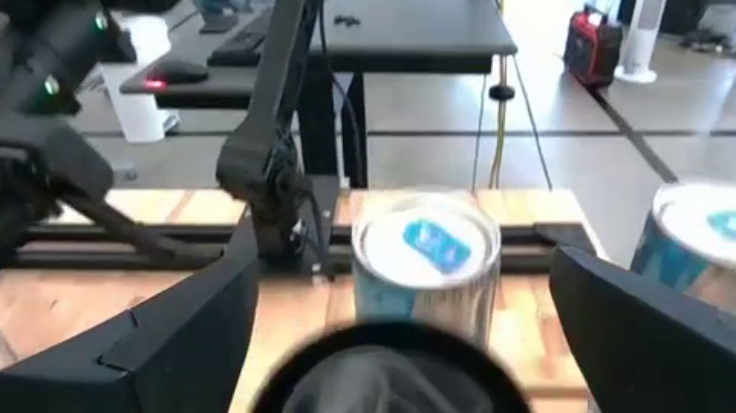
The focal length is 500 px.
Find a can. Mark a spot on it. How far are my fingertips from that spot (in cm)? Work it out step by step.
Where the fingertips would meet: at (411, 264), depth ≈ 10.9 cm
Can: at (426, 237), depth ≈ 17.2 cm
Ahead = object depth - fingertip depth = 17.2 - 10.9 = 6.3 cm
Right of the fingertips ≈ 1.1 cm
Down from the fingertips ≈ 0.2 cm
Distance = sqrt(ahead^2 + right^2 + down^2) = sqrt(6.3^2 + 1.1^2 + 0.2^2) = 6.4 cm
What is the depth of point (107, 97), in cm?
329.0
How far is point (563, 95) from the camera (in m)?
3.147
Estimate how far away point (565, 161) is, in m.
2.441
